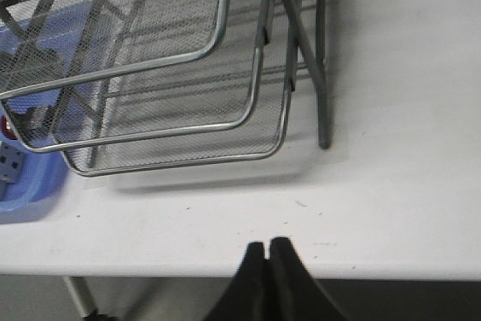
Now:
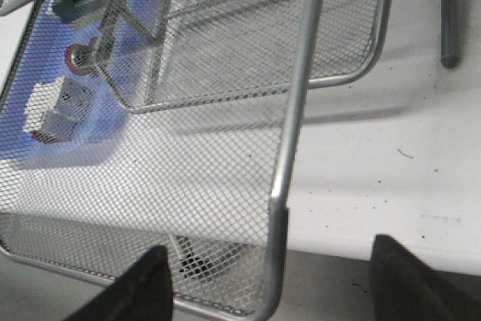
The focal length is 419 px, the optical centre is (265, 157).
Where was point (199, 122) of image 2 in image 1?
[140, 184]
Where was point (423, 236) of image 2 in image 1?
[315, 257]
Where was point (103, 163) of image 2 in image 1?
[43, 219]
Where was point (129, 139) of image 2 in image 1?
[70, 198]
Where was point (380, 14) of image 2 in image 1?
[285, 119]
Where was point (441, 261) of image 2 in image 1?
[325, 271]
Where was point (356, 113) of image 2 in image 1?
[268, 176]
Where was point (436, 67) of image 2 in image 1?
[316, 148]
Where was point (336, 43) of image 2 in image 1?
[250, 127]
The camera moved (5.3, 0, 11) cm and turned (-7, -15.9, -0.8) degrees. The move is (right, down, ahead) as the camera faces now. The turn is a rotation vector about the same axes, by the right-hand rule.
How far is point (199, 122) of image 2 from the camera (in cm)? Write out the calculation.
In image 1: (140, 184)
Lens distortion: small
Corrected for the turn = (140, 184) rotated by (7, 15.9, 0.8) degrees = (260, 131)
Shift in x = 260 - 199 = 61 px
Pixels from centre = 260 - 265 = -5 px
Depth = (focal length × move right - pixels from centre × move ahead) / shift = (419 × 5.3 - (-5) × 11) / 61 = (2220.7 - (-55)) / 61 = 2275.7 / 61 = 37.3 cm
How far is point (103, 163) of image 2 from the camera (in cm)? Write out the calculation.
In image 1: (43, 219)
Lens distortion: small
Corrected for the turn = (43, 219) rotated by (7, 15.9, 0.8) degrees = (177, 162)
Shift in x = 177 - 103 = 74 px
Pixels from centre = 177 - 265 = -88 px
Depth = (focal length × move right - pixels from centre × move ahead) / shift = (419 × 5.3 - (-88) × 11) / 74 = (2220.7 - (-968)) / 74 = 3188.7 / 74 = 43.1 cm
